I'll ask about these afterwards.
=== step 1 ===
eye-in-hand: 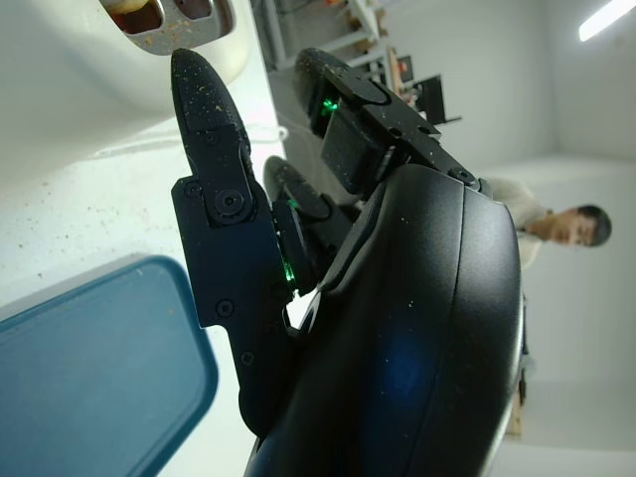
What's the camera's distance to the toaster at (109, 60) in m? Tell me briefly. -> 0.09m or so.
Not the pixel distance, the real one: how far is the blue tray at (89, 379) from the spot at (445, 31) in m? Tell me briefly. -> My estimate is 3.83m.
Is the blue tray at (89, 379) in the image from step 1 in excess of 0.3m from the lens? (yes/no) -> no
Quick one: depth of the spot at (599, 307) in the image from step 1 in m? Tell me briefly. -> Looks like 2.61m.
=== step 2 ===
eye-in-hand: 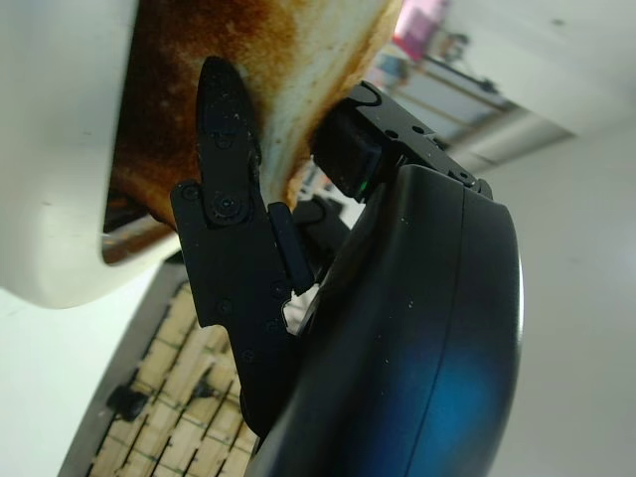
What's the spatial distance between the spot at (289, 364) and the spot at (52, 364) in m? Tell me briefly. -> 0.49m
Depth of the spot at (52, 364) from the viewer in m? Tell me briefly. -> The depth is 0.39m.
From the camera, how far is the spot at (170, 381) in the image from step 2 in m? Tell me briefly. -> I'd estimate 2.76m.
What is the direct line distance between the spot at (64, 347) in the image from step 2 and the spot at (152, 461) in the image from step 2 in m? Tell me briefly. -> Close to 3.34m.
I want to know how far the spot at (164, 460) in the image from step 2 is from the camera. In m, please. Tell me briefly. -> I'd say 2.80m.
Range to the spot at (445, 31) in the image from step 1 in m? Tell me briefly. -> It's roughly 2.98m from the lens.
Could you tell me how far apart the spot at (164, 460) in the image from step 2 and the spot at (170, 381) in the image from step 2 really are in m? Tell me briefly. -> Close to 0.79m.
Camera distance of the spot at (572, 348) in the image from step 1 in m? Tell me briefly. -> Its depth is about 2.75m.
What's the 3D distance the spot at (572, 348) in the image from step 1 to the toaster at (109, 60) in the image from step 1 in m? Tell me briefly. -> The distance is about 3.86m.
